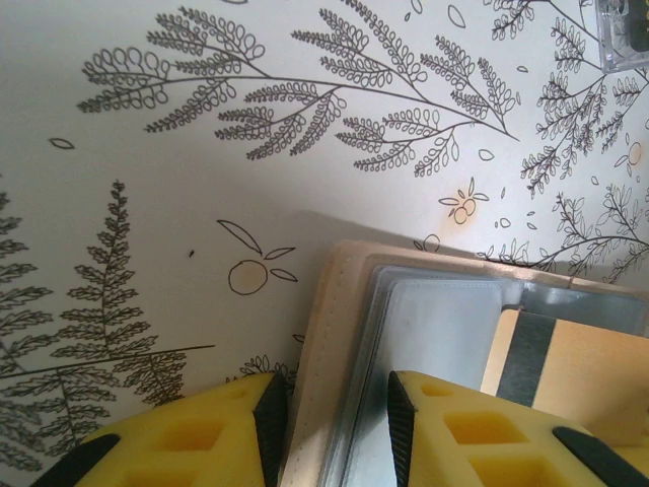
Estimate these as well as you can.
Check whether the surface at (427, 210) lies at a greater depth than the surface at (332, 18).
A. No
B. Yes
B.
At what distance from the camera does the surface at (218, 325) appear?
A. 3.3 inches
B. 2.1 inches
A.
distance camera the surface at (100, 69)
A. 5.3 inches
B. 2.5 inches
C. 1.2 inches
B.
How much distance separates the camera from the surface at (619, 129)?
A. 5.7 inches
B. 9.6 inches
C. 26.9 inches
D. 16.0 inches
A.
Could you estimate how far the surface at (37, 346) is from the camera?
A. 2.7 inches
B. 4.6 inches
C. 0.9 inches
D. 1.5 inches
A.
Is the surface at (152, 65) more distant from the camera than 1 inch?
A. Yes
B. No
A.
